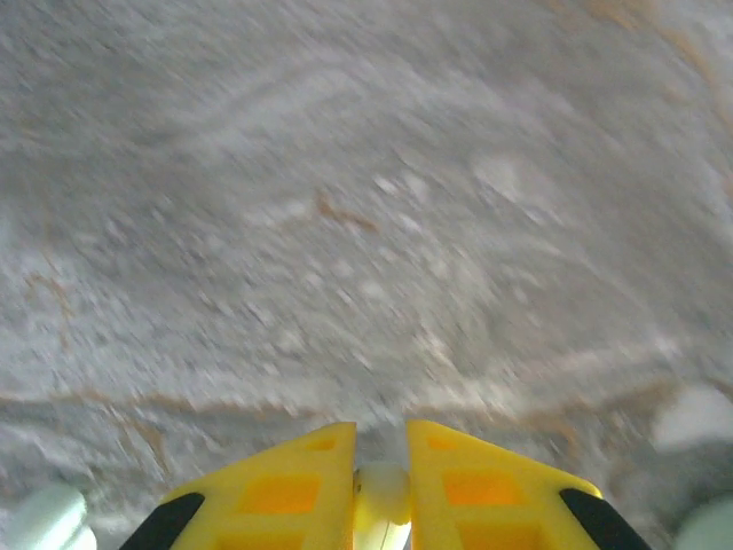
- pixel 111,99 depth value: 8.7 centimeters
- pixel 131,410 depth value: 11.3 centimeters
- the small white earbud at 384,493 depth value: 8.8 centimeters
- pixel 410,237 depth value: 9.3 centimeters
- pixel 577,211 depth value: 8.9 centimeters
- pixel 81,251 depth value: 9.8 centimeters
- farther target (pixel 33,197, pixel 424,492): Pixel 33,197
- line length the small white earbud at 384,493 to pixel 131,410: 6.9 centimeters
